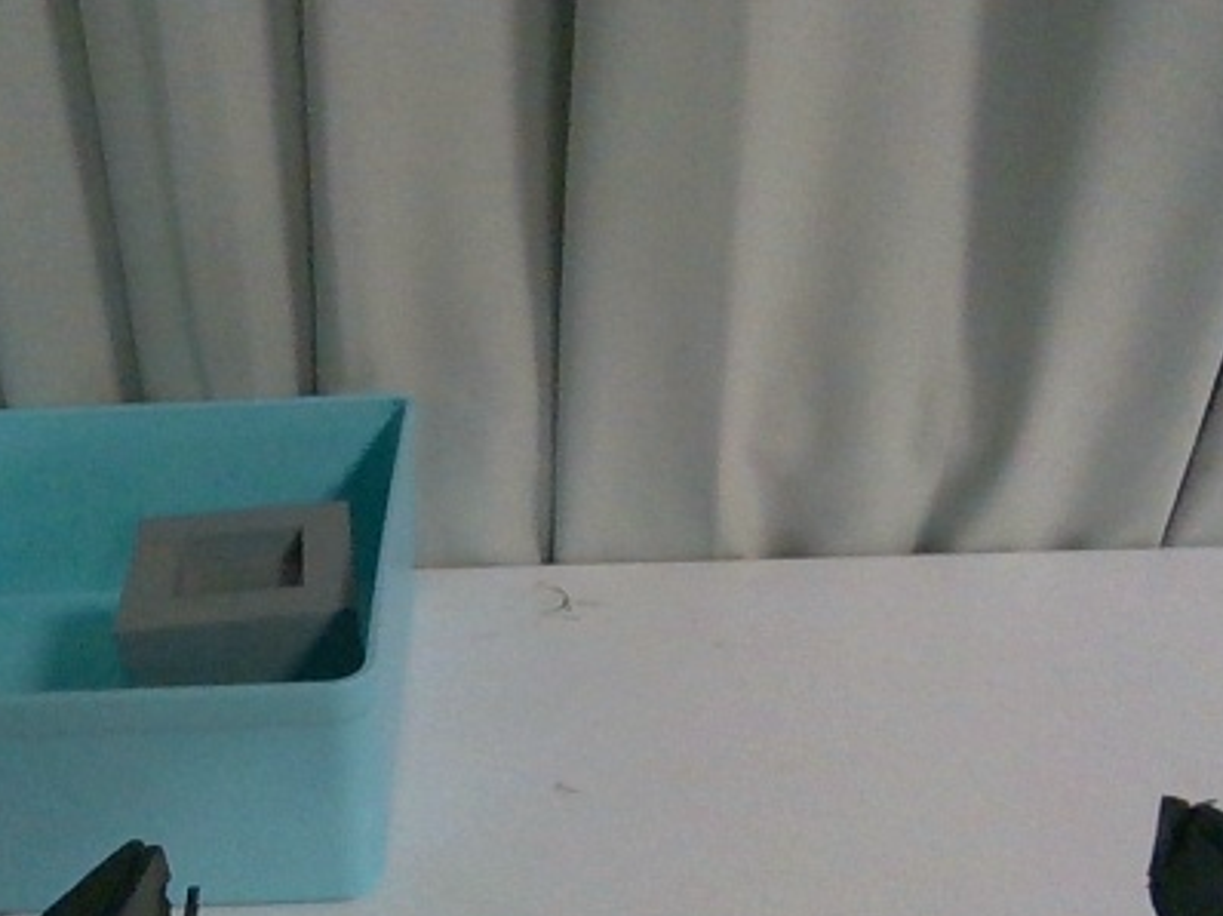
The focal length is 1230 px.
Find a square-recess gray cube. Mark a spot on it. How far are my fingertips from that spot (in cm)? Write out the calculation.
Where the fingertips would meet: at (610, 852), depth ≈ 10.0 cm
Square-recess gray cube: at (238, 594), depth ≈ 46.5 cm
Ahead = object depth - fingertip depth = 46.5 - 10.0 = 36.5 cm
Right of the fingertips ≈ -11.3 cm
Down from the fingertips ≈ -1.6 cm
Straight-line distance = sqrt(ahead^2 + right^2 + down^2) = sqrt(36.5^2 + (-11.3)^2 + (-1.6)^2) = 38.2 cm
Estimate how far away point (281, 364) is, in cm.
57.6
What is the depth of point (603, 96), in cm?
50.0
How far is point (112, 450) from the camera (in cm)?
58.0
